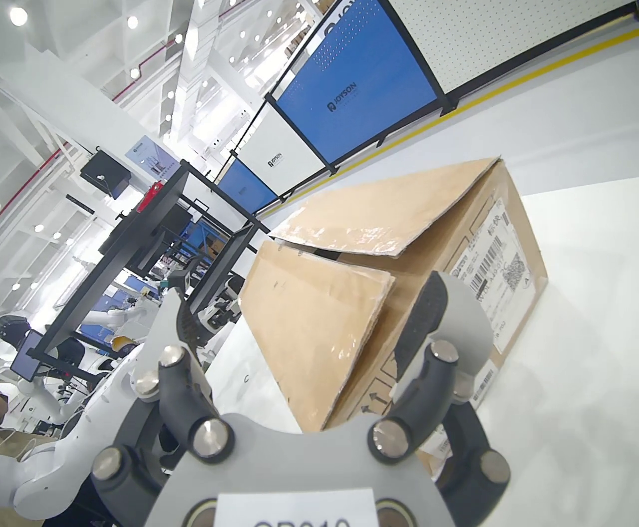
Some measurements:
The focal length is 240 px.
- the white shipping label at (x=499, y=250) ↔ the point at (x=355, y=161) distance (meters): 2.89
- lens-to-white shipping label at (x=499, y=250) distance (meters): 0.19
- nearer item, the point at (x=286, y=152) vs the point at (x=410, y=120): point at (x=410, y=120)
